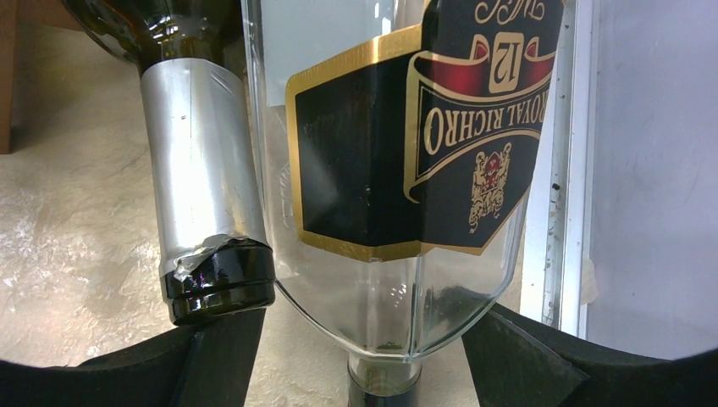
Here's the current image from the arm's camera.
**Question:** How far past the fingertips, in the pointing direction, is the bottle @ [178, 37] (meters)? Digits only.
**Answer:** 0.005

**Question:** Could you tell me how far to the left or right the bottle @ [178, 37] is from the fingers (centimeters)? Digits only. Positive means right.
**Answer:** -4.1

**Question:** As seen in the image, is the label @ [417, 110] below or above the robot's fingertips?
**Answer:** above

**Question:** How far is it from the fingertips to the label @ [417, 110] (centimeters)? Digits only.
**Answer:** 9.9

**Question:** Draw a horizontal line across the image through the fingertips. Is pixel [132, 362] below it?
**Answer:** yes

